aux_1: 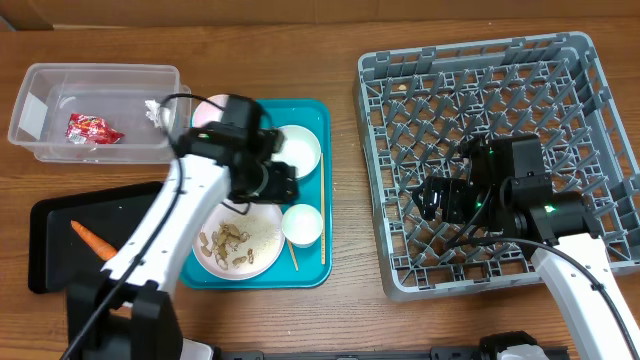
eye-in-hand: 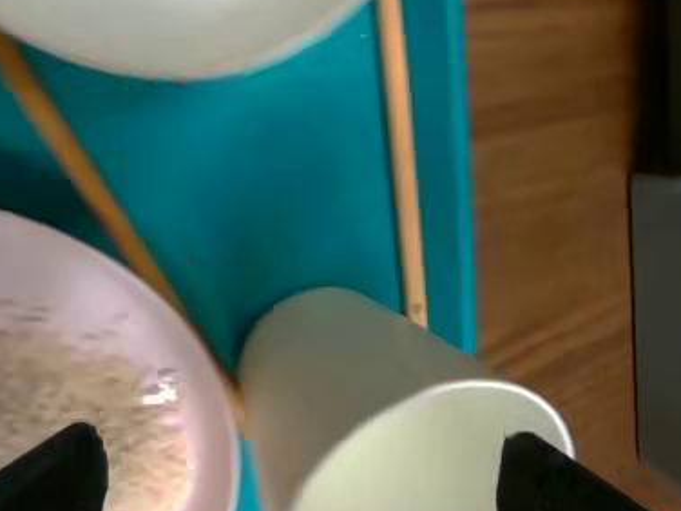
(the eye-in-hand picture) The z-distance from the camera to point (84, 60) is 111 mm.
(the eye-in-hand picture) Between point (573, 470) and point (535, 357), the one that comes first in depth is point (573, 470).
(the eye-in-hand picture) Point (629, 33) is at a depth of 219 mm.
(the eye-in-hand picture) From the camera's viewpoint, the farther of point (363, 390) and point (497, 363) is point (497, 363).
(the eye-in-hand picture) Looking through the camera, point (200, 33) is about 139 mm away.
